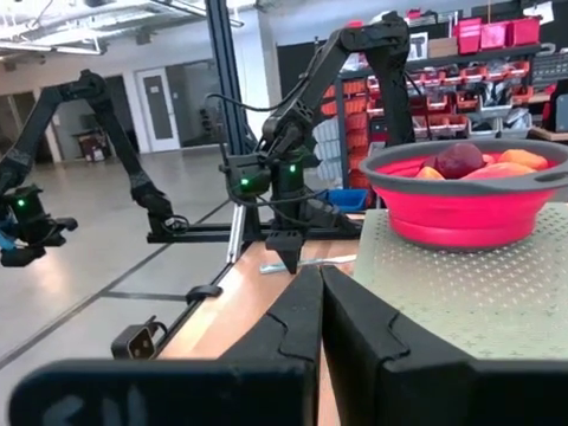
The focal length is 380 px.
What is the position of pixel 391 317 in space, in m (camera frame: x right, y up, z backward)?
(0.020, -0.020, -0.072)

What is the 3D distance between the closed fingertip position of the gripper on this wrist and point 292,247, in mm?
520

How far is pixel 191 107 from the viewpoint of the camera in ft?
17.834

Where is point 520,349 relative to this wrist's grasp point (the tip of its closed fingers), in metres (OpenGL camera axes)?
(0.131, -0.062, -0.116)

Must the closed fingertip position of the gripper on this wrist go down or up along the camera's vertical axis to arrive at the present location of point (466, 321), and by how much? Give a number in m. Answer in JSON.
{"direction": "down", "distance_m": 0.055}

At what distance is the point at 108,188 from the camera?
5.249 metres

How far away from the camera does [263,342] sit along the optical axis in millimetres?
62

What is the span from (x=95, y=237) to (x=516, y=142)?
4.122 metres

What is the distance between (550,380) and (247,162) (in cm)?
60.6

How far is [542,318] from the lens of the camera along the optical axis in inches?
9.86

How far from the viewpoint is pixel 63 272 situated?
3112 millimetres

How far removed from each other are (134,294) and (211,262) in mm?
620

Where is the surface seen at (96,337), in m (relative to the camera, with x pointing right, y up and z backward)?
(-1.069, -0.710, -2.138)

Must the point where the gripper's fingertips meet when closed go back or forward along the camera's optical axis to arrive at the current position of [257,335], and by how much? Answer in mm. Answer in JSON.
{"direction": "back", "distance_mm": 44}

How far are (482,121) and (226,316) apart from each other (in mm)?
2084

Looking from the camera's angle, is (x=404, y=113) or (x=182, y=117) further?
(x=182, y=117)

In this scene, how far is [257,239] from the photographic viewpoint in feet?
2.870

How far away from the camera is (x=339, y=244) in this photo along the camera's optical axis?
796mm

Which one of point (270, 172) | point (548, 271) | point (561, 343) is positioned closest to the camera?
point (561, 343)

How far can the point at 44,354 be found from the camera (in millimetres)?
2040

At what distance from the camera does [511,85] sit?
2107 mm

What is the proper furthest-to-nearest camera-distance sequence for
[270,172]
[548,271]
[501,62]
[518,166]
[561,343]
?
[501,62]
[270,172]
[518,166]
[548,271]
[561,343]

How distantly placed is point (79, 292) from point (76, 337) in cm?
63.4

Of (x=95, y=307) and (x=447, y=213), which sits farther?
(x=95, y=307)

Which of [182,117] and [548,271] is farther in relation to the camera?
[182,117]

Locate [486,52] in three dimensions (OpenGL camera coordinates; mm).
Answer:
(1096, 867, -2061)

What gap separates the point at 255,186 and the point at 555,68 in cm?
386.8
